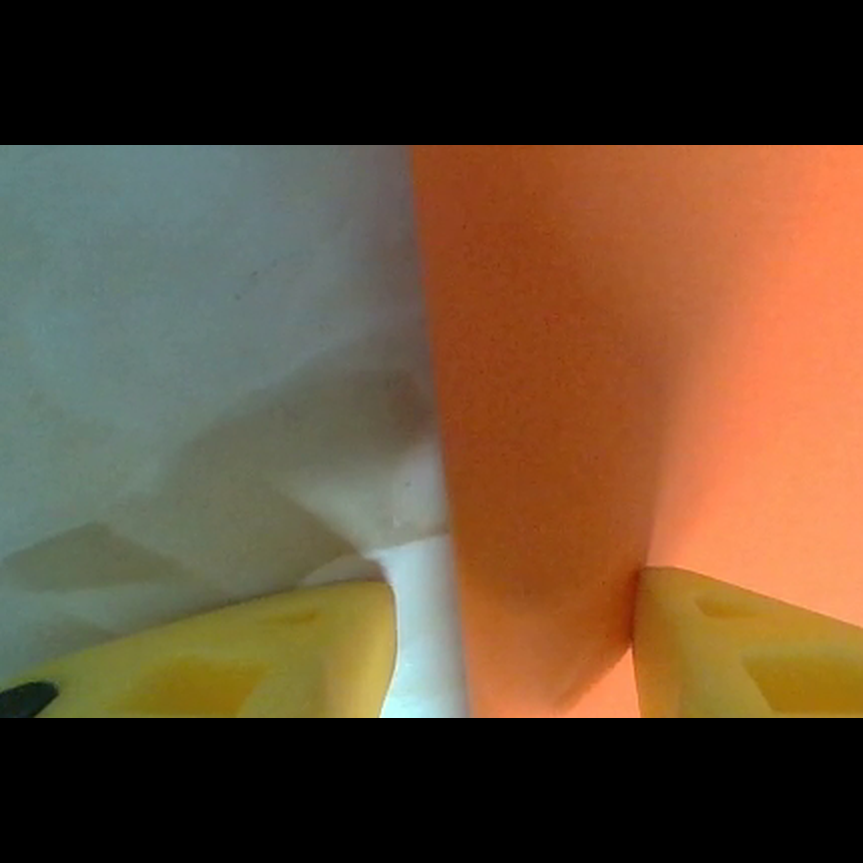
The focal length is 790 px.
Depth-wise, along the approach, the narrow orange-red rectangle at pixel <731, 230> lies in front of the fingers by one centimetre.
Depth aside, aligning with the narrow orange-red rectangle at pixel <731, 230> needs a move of two centimetres right and four centimetres up.
